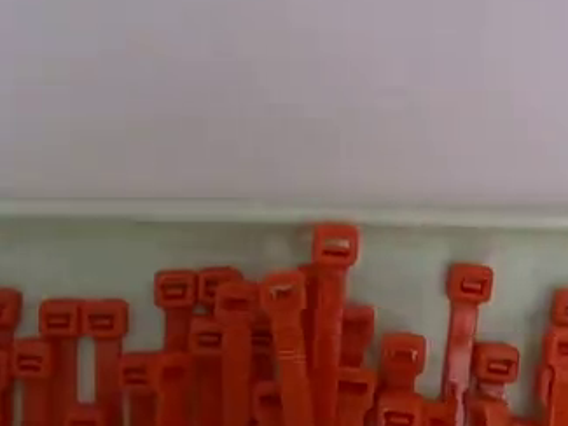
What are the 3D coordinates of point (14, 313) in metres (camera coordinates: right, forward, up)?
(-0.059, 0.150, -0.022)

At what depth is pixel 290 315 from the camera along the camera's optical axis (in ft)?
0.451

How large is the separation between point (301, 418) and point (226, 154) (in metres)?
0.061

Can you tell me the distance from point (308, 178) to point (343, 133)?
0.044 feet

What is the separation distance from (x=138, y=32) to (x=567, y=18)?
100mm

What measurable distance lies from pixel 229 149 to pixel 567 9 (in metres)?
0.085

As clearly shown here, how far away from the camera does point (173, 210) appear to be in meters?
0.151

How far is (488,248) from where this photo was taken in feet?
0.493

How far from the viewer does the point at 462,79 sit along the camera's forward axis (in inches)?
6.24

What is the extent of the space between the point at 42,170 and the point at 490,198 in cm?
10.2

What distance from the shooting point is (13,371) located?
0.147 metres

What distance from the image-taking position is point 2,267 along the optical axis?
0.502 feet

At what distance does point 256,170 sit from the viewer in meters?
0.156

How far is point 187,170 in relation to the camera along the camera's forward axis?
0.515 ft

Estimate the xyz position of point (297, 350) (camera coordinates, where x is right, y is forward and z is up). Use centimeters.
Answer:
(0.3, 13.6, -2.8)

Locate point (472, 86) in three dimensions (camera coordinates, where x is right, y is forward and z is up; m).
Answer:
(0.044, 0.158, 0.029)

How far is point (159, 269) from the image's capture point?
0.500 feet

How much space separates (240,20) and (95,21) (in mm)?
34
